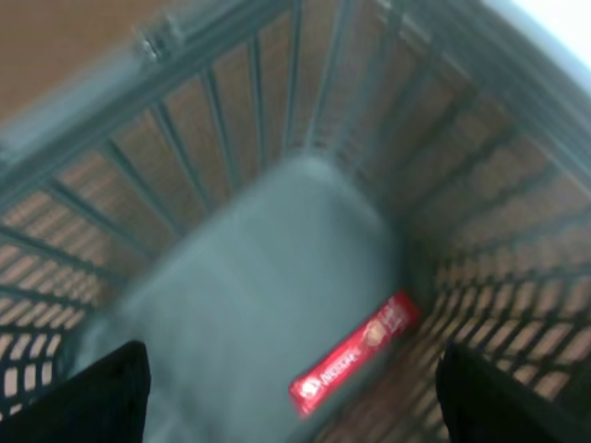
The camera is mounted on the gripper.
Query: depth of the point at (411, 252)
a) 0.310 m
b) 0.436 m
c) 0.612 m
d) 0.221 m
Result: b
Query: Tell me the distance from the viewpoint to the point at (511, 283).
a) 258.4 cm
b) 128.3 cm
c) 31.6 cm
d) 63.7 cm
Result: c
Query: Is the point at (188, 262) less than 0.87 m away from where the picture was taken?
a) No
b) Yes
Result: b
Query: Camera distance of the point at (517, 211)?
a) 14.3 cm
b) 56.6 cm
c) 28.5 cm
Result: c
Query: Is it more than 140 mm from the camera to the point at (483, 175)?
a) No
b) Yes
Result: b
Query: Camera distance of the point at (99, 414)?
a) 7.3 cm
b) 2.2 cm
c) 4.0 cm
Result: a
